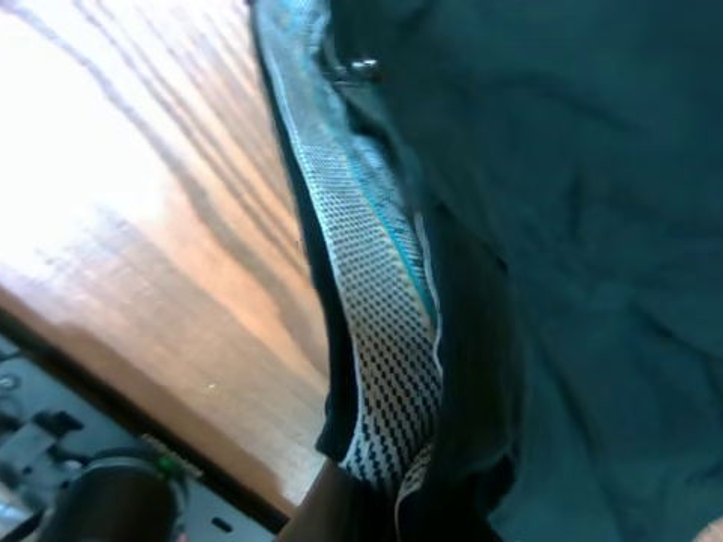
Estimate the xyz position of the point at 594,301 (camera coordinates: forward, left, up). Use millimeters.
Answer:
(303, -149, -20)

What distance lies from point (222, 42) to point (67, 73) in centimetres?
7.5

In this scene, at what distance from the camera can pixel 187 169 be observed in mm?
262

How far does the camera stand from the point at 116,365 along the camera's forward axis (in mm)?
294

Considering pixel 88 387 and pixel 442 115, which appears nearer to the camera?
pixel 442 115

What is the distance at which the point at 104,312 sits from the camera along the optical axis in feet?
0.927

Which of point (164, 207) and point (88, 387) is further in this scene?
point (88, 387)

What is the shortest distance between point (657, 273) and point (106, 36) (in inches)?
13.23

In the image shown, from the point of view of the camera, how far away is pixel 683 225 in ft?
0.963

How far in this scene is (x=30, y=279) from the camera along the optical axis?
27.3 centimetres

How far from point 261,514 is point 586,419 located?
0.759 ft

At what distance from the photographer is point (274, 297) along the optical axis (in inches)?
11.40

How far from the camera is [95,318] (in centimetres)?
28.3

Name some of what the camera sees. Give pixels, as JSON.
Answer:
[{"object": "waistband", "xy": [371, 301]}]

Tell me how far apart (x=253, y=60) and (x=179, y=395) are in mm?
197

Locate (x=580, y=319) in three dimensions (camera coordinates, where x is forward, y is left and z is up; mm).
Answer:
(305, -141, -32)

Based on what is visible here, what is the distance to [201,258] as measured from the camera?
278 mm

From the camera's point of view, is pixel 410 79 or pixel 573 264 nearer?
pixel 410 79
